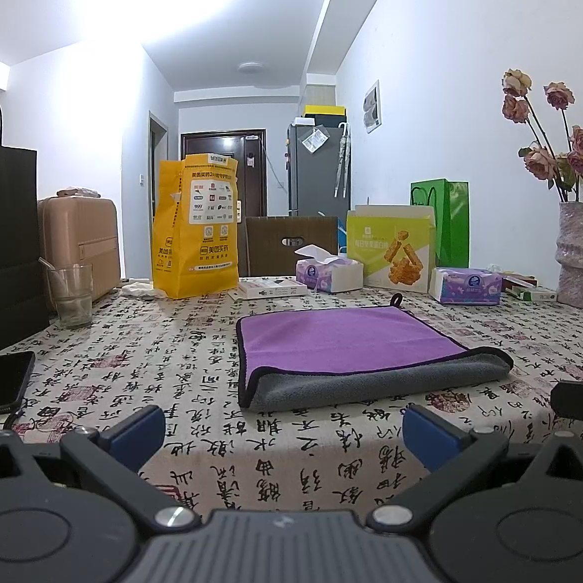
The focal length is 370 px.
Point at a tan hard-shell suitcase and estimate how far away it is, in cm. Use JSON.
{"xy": [77, 226], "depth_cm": 62.7}
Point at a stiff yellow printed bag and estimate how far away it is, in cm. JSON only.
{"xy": [193, 248], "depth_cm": 75.1}
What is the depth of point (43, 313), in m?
0.56
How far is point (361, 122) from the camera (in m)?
2.74
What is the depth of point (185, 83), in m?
3.94
